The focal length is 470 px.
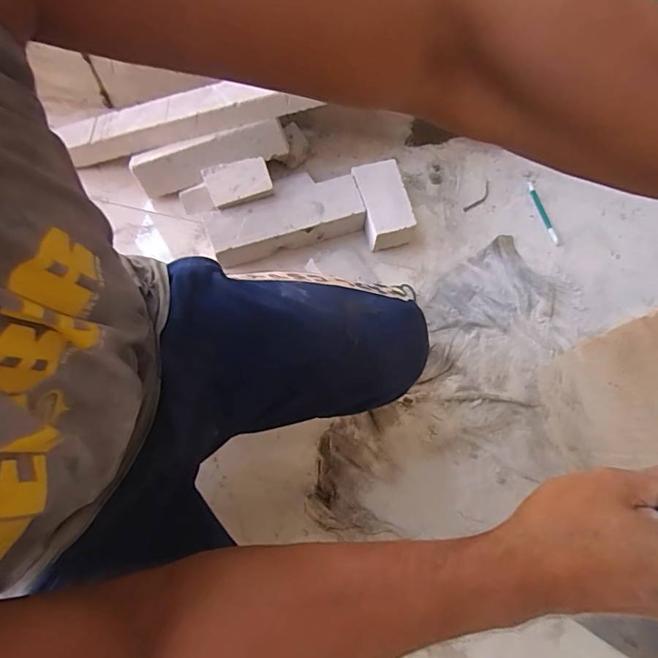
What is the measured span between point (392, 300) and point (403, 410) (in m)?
0.261

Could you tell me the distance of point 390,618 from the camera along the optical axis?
0.260 m

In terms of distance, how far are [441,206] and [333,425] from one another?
506mm

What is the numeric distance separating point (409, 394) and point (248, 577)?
0.564 metres

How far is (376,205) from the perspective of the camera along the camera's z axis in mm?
876

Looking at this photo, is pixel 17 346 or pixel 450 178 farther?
pixel 450 178

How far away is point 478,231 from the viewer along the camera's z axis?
0.951 m

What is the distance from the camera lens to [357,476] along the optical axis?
0.792 metres

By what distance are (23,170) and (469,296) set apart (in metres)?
0.810

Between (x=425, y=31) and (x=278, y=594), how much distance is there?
0.316 m

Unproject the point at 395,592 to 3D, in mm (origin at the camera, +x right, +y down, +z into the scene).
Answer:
(37, 149, 263)

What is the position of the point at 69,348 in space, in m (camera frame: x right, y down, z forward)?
(-0.155, 0.012, 0.278)

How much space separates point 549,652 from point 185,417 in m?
0.654

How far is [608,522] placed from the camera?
255 mm

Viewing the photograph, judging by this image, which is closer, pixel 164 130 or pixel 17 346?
pixel 17 346

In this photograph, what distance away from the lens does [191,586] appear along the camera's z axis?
0.299m

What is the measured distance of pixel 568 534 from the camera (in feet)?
0.832

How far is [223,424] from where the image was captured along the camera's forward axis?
578mm

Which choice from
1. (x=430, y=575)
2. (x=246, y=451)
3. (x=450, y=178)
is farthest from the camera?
(x=450, y=178)

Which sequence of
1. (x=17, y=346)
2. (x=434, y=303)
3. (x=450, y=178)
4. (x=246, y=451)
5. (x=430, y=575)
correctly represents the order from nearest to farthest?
1. (x=17, y=346)
2. (x=430, y=575)
3. (x=246, y=451)
4. (x=434, y=303)
5. (x=450, y=178)

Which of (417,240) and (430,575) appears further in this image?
(417,240)

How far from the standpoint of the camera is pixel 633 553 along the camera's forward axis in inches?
9.66

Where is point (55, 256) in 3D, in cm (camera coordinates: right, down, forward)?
(-13.5, -3.6, 23.1)
